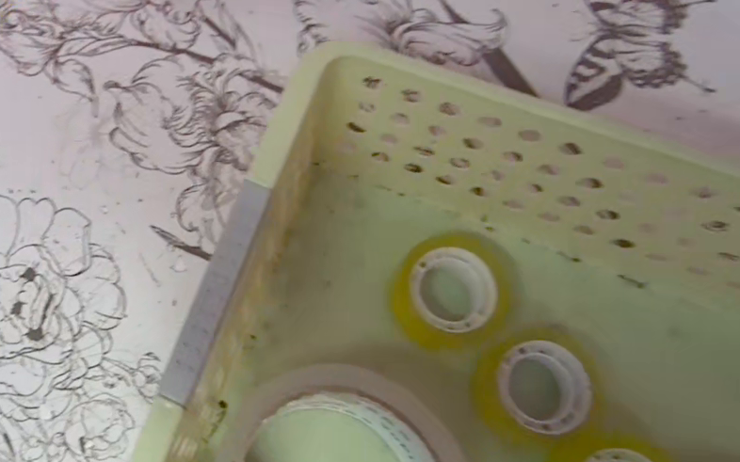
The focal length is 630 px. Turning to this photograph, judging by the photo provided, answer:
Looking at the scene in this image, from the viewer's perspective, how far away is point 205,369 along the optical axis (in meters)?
0.223

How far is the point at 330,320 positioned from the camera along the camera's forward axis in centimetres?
30.7

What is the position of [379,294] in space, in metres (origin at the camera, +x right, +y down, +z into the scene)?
(0.002, 0.028, 0.317)

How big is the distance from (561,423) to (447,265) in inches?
2.97

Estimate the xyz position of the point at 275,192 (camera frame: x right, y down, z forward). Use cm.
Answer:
(-3.6, -1.4, 23.9)

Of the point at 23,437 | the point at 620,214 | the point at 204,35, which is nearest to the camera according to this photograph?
the point at 23,437

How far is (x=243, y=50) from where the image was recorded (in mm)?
346

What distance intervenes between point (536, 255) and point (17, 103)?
0.271 meters

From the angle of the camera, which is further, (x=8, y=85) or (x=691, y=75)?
(x=691, y=75)

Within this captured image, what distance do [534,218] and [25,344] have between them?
9.50 inches

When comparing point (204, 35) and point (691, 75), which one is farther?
point (691, 75)

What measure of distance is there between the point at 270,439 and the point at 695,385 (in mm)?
183

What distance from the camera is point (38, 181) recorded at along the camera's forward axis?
0.298 metres

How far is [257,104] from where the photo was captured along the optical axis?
0.338 metres

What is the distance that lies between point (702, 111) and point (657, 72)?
0.086 ft

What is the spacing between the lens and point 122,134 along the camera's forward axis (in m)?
0.317

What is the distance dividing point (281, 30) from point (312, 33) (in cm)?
1.6

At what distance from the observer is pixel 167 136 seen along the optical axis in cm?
32.2

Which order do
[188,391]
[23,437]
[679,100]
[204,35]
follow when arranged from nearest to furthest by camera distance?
[188,391]
[23,437]
[204,35]
[679,100]

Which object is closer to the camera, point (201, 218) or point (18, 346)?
point (18, 346)

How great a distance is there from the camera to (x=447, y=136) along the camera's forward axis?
0.945 feet

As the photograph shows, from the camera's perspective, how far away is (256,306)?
0.962 feet

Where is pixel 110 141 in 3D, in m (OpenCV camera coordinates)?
(-0.134, -0.045, 0.314)
